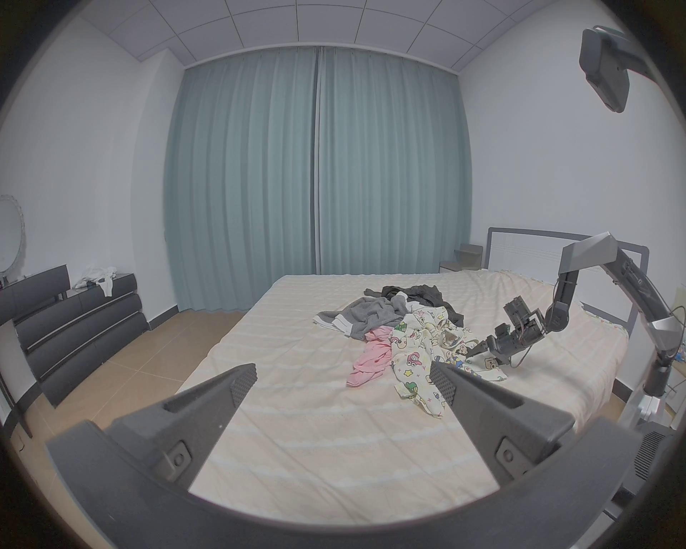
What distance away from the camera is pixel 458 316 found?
0.658 m

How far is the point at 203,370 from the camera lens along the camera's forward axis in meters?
0.409

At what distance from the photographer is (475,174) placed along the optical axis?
163.6 cm

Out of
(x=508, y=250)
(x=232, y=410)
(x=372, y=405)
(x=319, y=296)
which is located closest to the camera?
(x=232, y=410)

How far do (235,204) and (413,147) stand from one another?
181.4 centimetres

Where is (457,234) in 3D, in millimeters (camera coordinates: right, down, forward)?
(1331, -459, 1893)

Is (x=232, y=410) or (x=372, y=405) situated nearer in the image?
(x=232, y=410)

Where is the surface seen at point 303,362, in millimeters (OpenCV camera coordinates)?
(-111, 254, 497)

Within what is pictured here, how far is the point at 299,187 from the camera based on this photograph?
1540 mm

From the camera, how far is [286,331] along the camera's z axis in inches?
26.30

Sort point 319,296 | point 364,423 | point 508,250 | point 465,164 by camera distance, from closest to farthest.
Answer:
point 364,423 < point 319,296 < point 508,250 < point 465,164

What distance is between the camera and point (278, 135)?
1.397 meters

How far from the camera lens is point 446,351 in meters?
0.503

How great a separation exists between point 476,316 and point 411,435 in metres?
0.674

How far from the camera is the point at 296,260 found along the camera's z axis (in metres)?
1.694

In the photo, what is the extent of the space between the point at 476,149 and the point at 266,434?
2660 millimetres

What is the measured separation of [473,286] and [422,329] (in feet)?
3.002

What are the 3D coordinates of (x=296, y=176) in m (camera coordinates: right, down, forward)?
(-0.413, -0.871, 1.512)

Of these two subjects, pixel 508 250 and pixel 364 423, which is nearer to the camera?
pixel 364 423

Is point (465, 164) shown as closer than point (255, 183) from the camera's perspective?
No

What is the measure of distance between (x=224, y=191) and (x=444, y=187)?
2.212 meters

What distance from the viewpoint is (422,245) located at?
1.815m

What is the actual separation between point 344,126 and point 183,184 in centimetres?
168.0
